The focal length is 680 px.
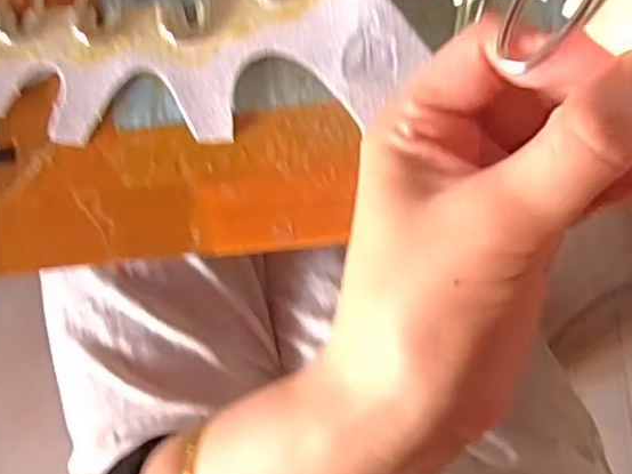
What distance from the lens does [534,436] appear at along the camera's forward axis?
1.333 feet

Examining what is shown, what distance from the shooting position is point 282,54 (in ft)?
0.828

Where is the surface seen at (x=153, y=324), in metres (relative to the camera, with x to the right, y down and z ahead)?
(-0.102, 0.054, 0.432)

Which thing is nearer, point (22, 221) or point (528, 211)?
point (528, 211)

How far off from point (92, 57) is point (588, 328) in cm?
90.0

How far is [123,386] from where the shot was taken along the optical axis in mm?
439

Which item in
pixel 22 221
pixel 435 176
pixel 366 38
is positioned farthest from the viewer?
pixel 22 221

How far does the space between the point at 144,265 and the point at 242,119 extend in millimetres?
193

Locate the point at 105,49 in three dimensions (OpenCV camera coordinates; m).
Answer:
(-0.084, -0.074, 0.262)

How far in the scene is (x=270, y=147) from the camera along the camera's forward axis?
10.27 inches

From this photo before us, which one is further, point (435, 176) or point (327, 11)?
point (327, 11)

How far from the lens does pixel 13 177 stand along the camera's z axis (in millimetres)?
271

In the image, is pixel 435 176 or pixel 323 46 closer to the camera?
pixel 435 176

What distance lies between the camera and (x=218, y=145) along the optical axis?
262 mm

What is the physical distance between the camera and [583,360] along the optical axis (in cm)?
100.7

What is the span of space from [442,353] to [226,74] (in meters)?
0.142

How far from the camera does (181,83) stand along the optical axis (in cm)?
25.8

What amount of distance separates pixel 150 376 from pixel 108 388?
0.098 feet

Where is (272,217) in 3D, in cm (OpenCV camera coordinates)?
(-1.7, -0.8, 26.2)

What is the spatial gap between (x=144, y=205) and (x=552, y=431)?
28.4cm

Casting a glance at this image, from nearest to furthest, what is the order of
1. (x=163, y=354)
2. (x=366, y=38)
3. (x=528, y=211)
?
(x=528, y=211) → (x=366, y=38) → (x=163, y=354)

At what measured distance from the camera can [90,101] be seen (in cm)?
26.4

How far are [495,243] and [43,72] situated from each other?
0.644ft
